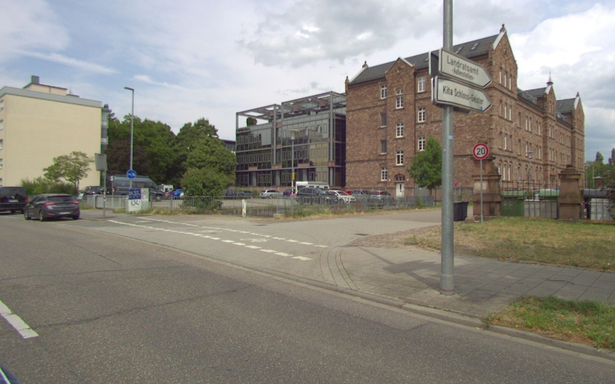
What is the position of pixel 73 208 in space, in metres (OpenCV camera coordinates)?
(-12.83, 0.87, 22.66)

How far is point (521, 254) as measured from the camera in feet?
28.4

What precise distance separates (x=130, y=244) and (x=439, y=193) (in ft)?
147

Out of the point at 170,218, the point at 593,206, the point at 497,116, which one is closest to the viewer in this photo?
the point at 593,206

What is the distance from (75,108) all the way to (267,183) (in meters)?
32.7

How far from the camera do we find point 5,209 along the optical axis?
28554 millimetres

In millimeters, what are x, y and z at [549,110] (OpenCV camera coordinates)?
(40442, -13186, 64992)

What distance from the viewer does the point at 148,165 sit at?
7028 cm

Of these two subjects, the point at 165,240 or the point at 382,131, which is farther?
the point at 382,131

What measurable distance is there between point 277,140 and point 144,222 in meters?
54.3

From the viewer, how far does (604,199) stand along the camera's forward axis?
14.9 meters

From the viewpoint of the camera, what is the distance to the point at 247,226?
17.8 meters

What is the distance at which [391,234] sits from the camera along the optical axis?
1438 cm

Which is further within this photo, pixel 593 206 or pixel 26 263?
pixel 593 206

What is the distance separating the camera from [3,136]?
5853 centimetres

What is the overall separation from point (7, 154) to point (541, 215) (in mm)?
67016

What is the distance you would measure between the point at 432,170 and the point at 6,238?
3878 cm

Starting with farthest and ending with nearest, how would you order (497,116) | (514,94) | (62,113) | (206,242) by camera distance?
(62,113), (514,94), (497,116), (206,242)

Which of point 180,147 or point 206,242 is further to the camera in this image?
point 180,147

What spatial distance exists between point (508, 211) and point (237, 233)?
12.4m

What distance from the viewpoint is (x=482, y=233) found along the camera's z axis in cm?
1235

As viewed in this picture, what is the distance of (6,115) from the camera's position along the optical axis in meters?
58.0

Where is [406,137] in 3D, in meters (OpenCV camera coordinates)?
(13.38, -7.11, 53.23)
